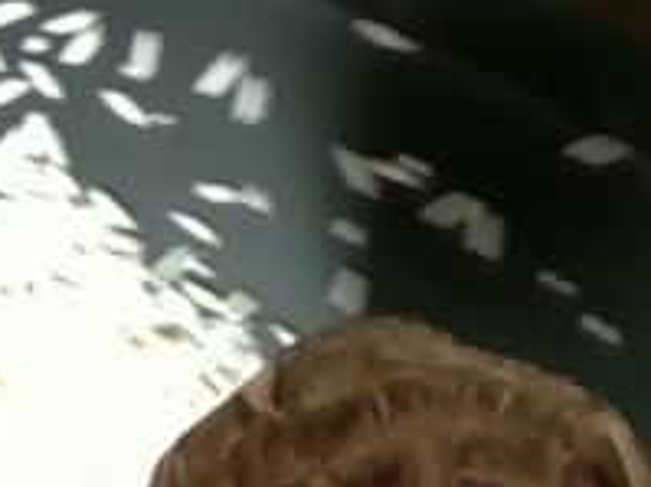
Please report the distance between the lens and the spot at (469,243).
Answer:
Close to 15.2 cm.
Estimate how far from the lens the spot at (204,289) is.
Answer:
Roughly 15.6 cm.
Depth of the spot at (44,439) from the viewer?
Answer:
I'd say 16.1 cm.
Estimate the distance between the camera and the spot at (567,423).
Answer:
8.2 cm or so.
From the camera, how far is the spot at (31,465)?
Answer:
I'd estimate 16.2 cm.
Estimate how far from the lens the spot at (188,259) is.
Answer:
15.6 cm.
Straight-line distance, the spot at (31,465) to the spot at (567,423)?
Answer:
roughly 10.3 cm
